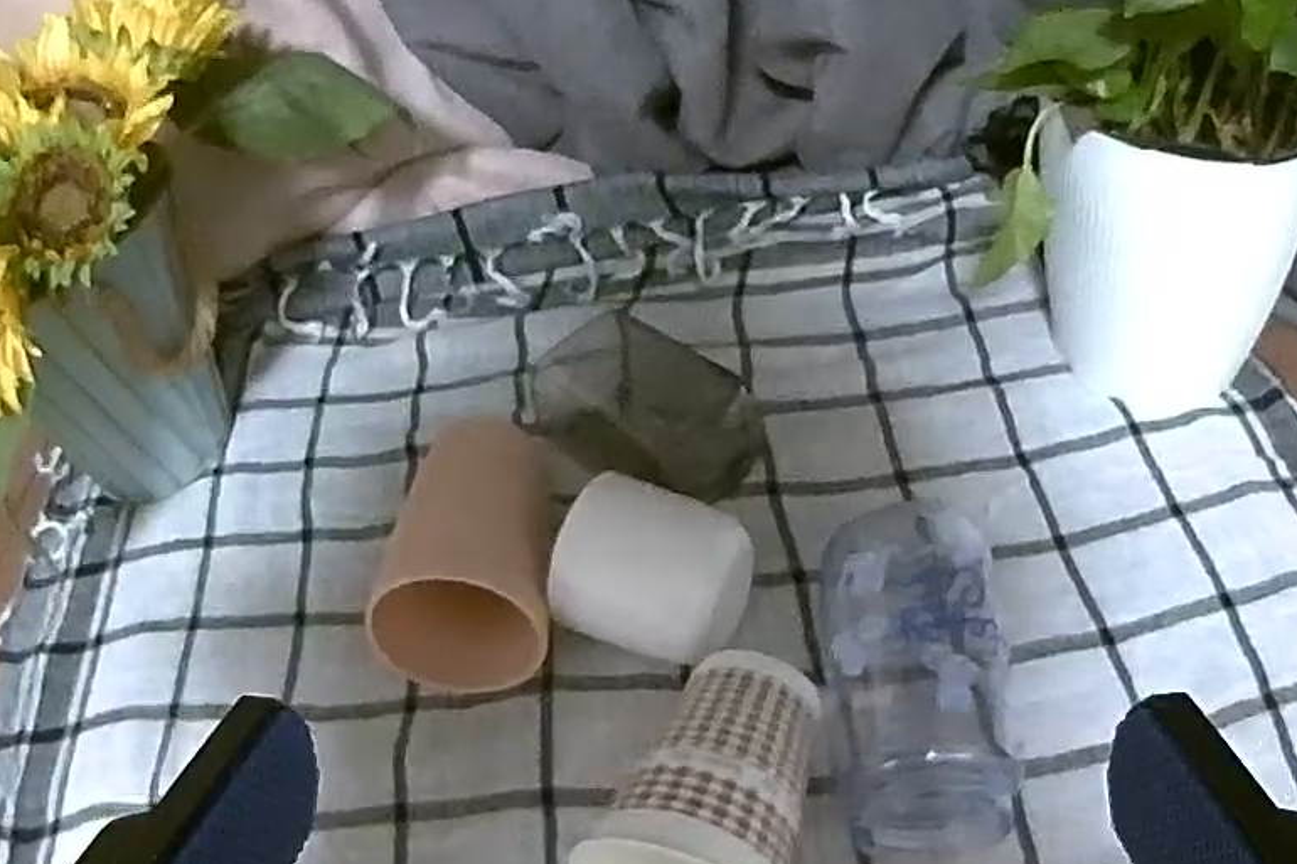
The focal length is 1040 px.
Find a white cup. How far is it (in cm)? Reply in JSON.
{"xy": [654, 568], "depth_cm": 39.5}
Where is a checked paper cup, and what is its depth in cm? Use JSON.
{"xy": [691, 849], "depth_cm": 29.7}
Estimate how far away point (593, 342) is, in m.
0.571
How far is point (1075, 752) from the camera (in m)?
0.374
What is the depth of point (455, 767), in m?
0.400
